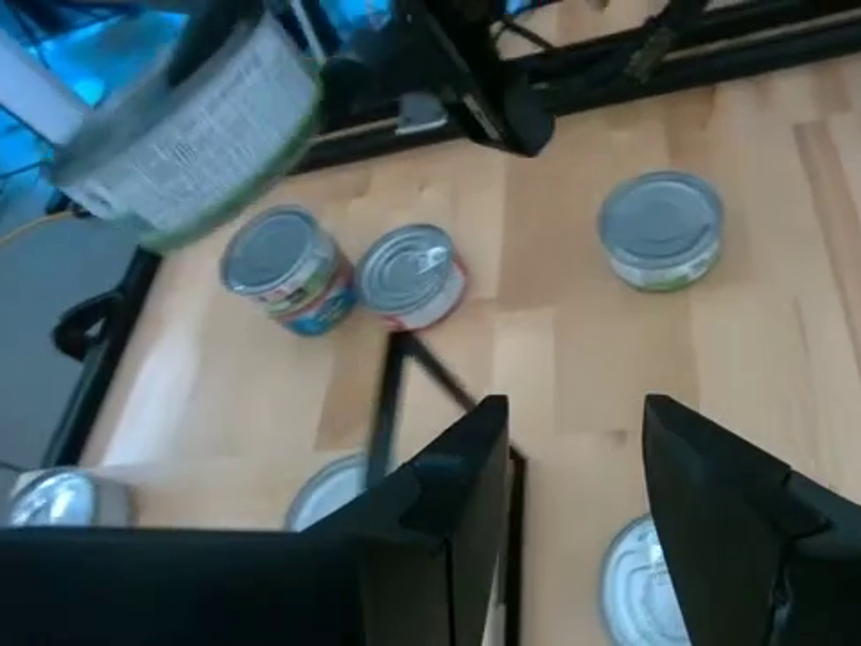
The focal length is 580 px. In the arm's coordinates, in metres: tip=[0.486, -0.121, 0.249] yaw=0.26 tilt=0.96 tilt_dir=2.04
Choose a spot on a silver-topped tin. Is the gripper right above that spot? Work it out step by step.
Silver-topped tin: at (639, 584)
Spot straight below the gripper: (672, 610)
Offset right in the image ~ -0.013 m
Offset up in the image ~ 0.010 m
Image right, in the arm's axes = (cos(yaw), sin(yaw)) = (cos(0.26), sin(0.26)) = (0.966, 0.257)
Image up, in the arm's axes = (-sin(yaw), cos(yaw)) = (-0.257, 0.966)
Move = offset right * image right + offset up * image up = -0.013 * (0.966, 0.257) + 0.010 * (-0.257, 0.966) = (-0.015, 0.006) m
New position = tip + move = (0.486, -0.121) + (-0.015, 0.006) = (0.471, -0.115) m
Distance to move = sqrt((-0.015)**2 + 0.006**2) = 0.016 m
Lined up (within 0.02 m)? 0.016 < 0.02, so yes
